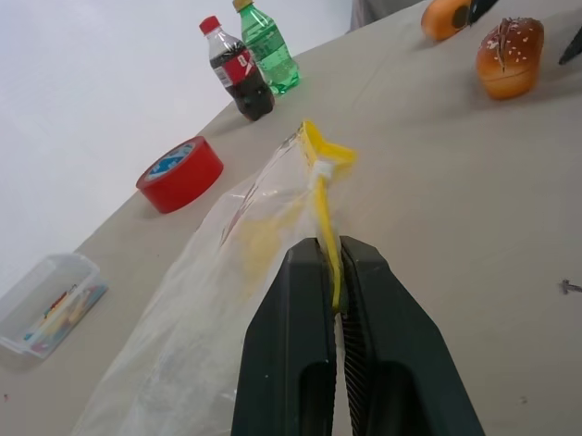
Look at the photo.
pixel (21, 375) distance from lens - 34.3 centimeters
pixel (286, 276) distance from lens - 7.5 centimeters
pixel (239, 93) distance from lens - 55.3 centimeters
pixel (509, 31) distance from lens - 26.3 centimeters
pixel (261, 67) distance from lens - 59.2 centimeters
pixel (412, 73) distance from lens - 40.2 centimeters
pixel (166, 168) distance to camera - 47.3 centimeters
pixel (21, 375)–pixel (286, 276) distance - 39.6 centimeters
